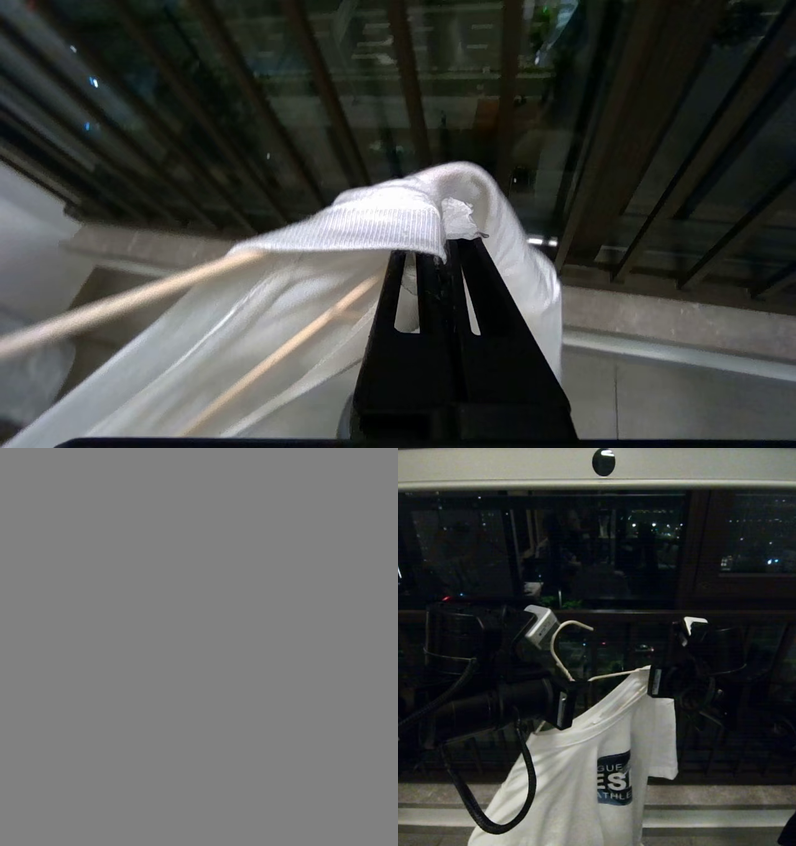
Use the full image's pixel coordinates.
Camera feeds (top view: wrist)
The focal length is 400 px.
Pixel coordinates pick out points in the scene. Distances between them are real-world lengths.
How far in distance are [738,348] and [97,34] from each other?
131.7cm

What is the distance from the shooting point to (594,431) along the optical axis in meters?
1.012

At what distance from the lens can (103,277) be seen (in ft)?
4.969

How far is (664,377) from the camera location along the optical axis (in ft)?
3.385

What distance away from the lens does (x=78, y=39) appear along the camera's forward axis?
0.639 meters

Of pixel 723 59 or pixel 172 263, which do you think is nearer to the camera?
pixel 723 59

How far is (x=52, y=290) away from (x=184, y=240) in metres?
0.563

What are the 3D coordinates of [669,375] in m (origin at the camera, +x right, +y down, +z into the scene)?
(0.702, 0.393, 1.033)

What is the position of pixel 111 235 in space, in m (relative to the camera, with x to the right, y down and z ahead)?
(-1.006, 0.035, 1.366)

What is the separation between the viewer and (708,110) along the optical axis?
504mm

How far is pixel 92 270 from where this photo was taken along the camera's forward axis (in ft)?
4.907

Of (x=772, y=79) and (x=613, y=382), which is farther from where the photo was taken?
(x=613, y=382)

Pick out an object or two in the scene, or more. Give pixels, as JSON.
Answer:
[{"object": "garment", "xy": [373, 224]}]

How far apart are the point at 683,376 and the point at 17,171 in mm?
1944

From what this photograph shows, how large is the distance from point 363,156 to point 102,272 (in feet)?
4.450

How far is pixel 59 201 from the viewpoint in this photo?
1303mm

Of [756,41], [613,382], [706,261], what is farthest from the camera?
[613,382]

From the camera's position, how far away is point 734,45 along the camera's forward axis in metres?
0.426
